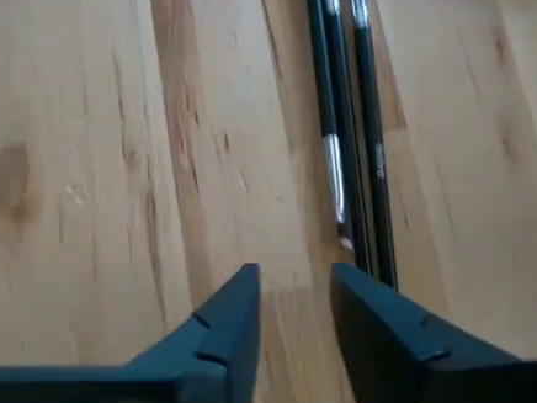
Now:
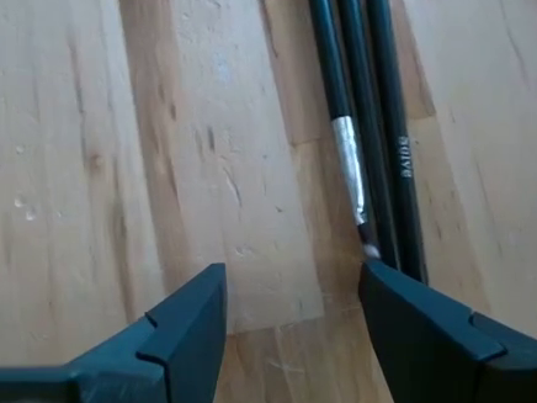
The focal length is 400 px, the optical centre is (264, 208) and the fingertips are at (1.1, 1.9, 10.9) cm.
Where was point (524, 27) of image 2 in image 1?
[479, 59]
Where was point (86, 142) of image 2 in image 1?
[126, 141]
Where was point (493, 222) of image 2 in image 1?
[449, 215]
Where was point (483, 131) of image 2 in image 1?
[444, 142]
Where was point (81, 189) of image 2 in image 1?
[121, 179]
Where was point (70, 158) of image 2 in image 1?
[113, 154]
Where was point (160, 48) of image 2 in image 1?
[187, 69]
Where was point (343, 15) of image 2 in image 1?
[331, 49]
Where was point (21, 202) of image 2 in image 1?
[72, 189]
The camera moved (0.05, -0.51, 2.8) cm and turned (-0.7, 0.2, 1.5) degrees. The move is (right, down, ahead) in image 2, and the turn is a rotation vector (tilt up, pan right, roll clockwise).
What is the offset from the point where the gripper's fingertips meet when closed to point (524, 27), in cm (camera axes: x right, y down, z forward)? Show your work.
Match in image 1: (479, 59)
Lens distortion: small
Without the rotation = (479, 59) rotated by (0.7, -0.2, -1.5) degrees = (474, 48)
Disparity in x = 474 - 524 = -50 px
Pixels from centre = 474 - 264 = 210 px
Depth = (focal length * move right - pixels from centre * move ahead) / disparity = (400 * 0.05 - 210 * 2.8) / (-50) = (20 - 588) / (-50) = -568 / (-50) = 11.4 cm
Right of the camera = (x - centre x) * depth / focal length = (524 - 264) * 11.4 / 400 = 7.4 cm
Down from the camera = (y - centre y) * depth / focal length = (27 - 208) * 11.4 / 400 = -5.2 cm
From the fingertips = (right, down, depth) - fingertips = (7.4, -5.2, 11.4) - (1.1, 1.9, 10.9) = (6.3, -7.1, 0.5) cm
Between the fingers? no
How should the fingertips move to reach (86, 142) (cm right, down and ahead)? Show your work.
Match in image 1: (126, 141)
Lens distortion: small
Without the rotation = (126, 141) rotated by (0.7, -0.2, -1.5) degrees = (122, 140)
Disparity in x = 122 - 86 = 36 px
Pixels from centre = 122 - 264 = -142 px
Depth = (focal length * move right - pixels from centre * move ahead) / disparity = (400 * 0.05 - (-142) * 2.8) / 36 = (20 - (-397.6)) / 36 = 417.6 / 36 = 11.6 cm
Right of the camera = (x - centre x) * depth / focal length = (86 - 264) * 11.6 / 400 = -5.2 cm
Down from the camera = (y - centre y) * depth / focal length = (142 - 208) * 11.6 / 400 = -1.9 cm
From the fingertips = (right, down, depth) - fingertips = (-5.2, -1.9, 11.6) - (1.1, 1.9, 10.9) = (-6.3, -3.8, 0.7) cm
Between the fingers? no
